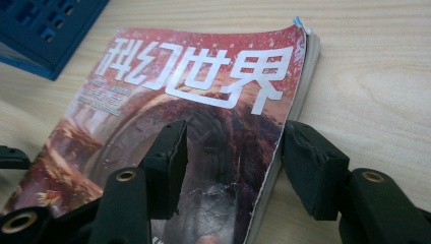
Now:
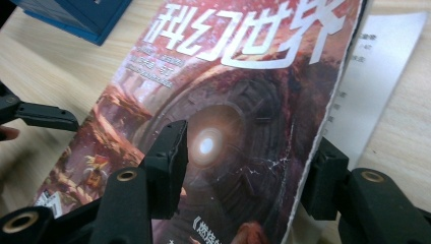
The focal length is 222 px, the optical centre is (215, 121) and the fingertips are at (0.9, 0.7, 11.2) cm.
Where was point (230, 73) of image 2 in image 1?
[174, 103]
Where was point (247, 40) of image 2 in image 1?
[189, 73]
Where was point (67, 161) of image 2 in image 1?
[17, 201]
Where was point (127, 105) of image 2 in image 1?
[79, 136]
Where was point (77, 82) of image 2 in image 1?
[30, 119]
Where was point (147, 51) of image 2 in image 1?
[98, 83]
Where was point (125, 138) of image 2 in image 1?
[77, 170]
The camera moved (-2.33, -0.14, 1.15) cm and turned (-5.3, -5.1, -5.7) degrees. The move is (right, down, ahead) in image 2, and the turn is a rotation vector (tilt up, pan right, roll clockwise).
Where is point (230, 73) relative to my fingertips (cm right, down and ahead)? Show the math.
Same point in image 1: (174, 103)
Lens distortion: small
Corrected for the turn = (174, 103) rotated by (5.3, 5.1, 5.7) degrees = (197, 79)
Parallax in x = 197 - 230 = -33 px
Pixels from centre = 197 - 215 = -18 px
Depth = (focal length * move right - pixels from centre * move ahead) / parallax = (222 * (-2.33) - (-18) * 1.15) / (-33) = (-517.26 - (-20.7)) / (-33) = -496.56 / (-33) = 15.0 cm
Right of the camera = (x - centre x) * depth / focal length = (230 - 215) * 15.0 / 222 = 1.0 cm
Down from the camera = (y - centre y) * depth / focal length = (73 - 121) * 15.0 / 222 = -3.2 cm
Offset = (right, down, depth) - fingertips = (1.0, -3.2, 15.0) - (0.9, 0.7, 11.2) = (0.1, -3.9, 3.8) cm
Is that point where the fingertips would close? no
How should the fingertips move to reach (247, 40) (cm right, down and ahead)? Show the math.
Same point in image 1: (189, 73)
Lens distortion: small
Corrected for the turn = (189, 73) rotated by (5.3, 5.1, 5.7) degrees = (214, 50)
Parallax in x = 214 - 247 = -33 px
Pixels from centre = 214 - 215 = -1 px
Depth = (focal length * move right - pixels from centre * move ahead) / parallax = (222 * (-2.33) - (-1) * 1.15) / (-33) = (-517.26 - (-1.15)) / (-33) = -516.11 / (-33) = 15.6 cm
Right of the camera = (x - centre x) * depth / focal length = (247 - 215) * 15.6 / 222 = 2.2 cm
Down from the camera = (y - centre y) * depth / focal length = (40 - 121) * 15.6 / 222 = -5.7 cm
Offset = (right, down, depth) - fingertips = (2.2, -5.7, 15.6) - (0.9, 0.7, 11.2) = (1.3, -6.4, 4.4) cm
Is that point where the fingertips would close? no
